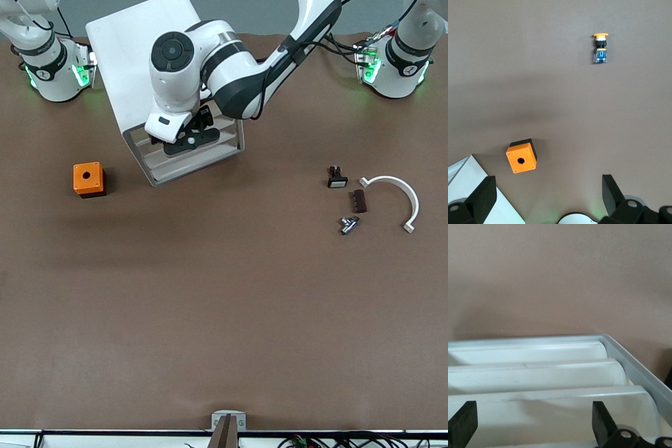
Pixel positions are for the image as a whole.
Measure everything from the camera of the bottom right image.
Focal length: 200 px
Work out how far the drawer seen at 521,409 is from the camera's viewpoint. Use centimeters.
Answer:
18.7
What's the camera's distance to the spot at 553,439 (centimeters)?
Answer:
19.9
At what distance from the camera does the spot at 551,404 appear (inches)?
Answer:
7.4
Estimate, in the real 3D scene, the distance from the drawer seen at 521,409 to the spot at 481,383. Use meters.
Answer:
0.090
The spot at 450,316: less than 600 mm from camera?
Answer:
Yes
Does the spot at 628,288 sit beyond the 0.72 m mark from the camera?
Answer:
No
